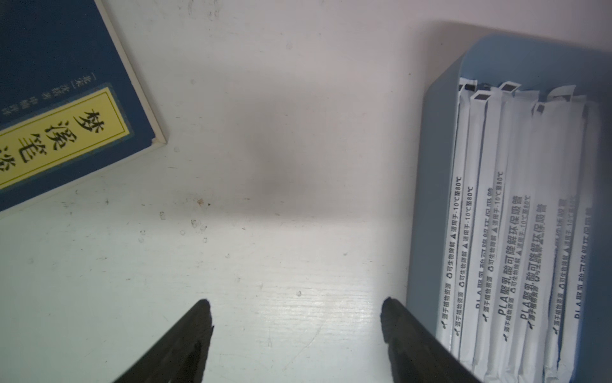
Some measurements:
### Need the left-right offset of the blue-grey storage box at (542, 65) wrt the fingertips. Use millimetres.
Right by 172 mm

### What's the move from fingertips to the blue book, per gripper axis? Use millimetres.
Left by 142 mm, up by 64 mm, forward by 77 mm

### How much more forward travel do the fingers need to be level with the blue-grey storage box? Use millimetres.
112 mm

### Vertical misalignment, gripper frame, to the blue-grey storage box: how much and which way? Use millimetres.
Up by 93 mm

